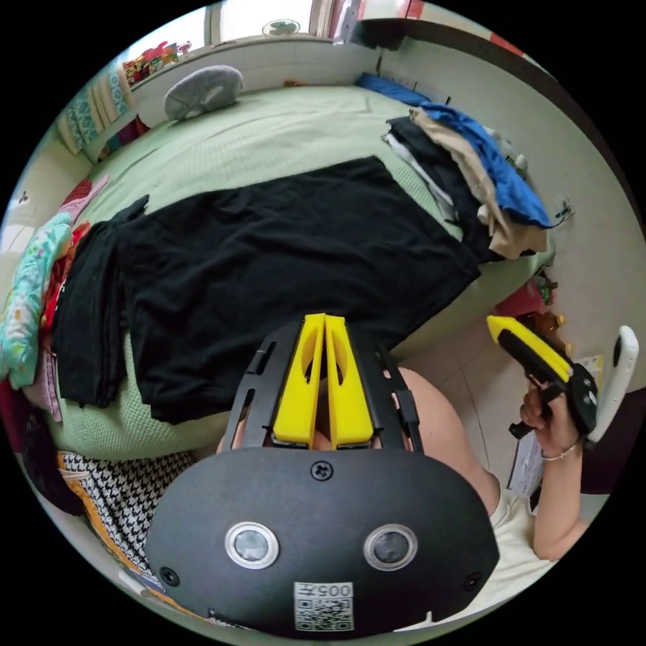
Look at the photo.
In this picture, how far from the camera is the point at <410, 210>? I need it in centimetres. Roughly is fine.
about 27 centimetres

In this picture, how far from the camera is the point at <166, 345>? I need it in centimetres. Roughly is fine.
about 21 centimetres

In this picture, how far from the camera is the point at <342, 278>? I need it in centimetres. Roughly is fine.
about 24 centimetres

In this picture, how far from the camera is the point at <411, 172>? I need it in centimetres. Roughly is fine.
about 32 centimetres

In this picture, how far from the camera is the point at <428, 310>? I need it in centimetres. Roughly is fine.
about 25 centimetres

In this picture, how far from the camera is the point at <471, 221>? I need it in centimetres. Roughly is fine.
about 24 centimetres

